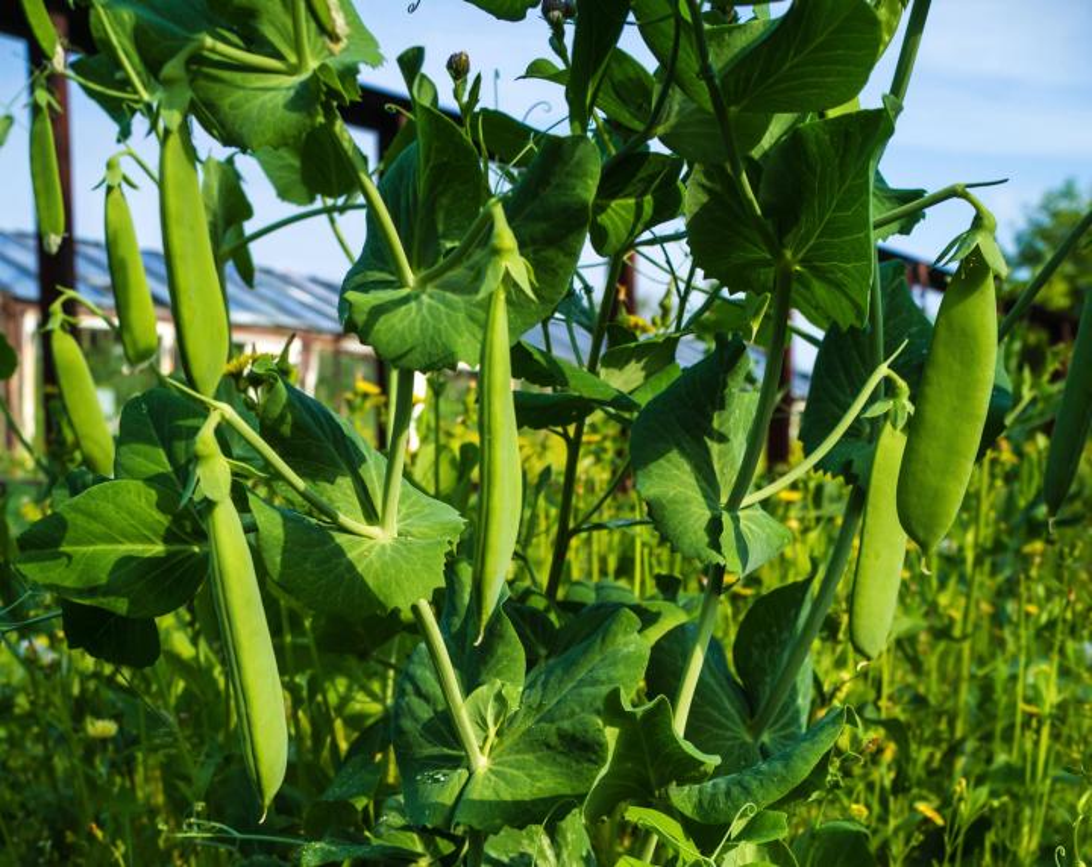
the green leaf near (460, 293) depth ... 41 centimeters
which farther the sugar snap pea pod near (243, 628) vs the surface at (615, 679) ... The surface at (615, 679)
the surface at (769, 93) depth value ... 41 centimeters
range to the surface at (492, 411) ... 36 centimeters
